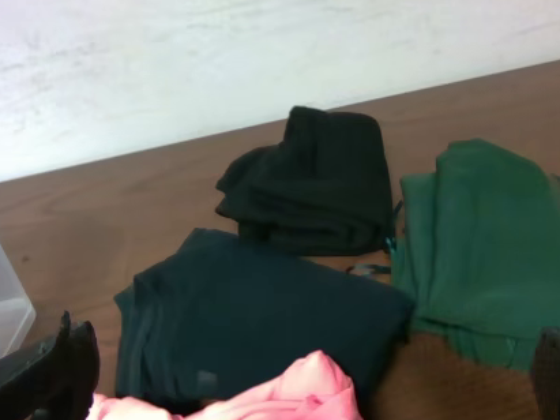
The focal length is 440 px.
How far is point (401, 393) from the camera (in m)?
0.259
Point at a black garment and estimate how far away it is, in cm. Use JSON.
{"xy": [307, 201], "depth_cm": 34.3}
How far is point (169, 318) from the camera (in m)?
0.306
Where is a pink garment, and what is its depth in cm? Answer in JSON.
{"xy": [297, 409], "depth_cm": 20.7}
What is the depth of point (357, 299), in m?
0.280
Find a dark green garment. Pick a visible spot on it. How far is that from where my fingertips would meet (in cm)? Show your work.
Where the fingertips would meet: pixel (312, 361), depth ≈ 9.5 cm
Dark green garment: pixel (506, 267), depth ≈ 26.2 cm
Ahead = object depth − fingertip depth = 26.2 − 9.5 = 16.7 cm
Right of the fingertips ≈ 11.5 cm
Down from the fingertips ≈ 0.6 cm
Total distance = √(ahead² + right² + down²) = √(16.7² + 11.5² + 0.6²) = 20.3 cm
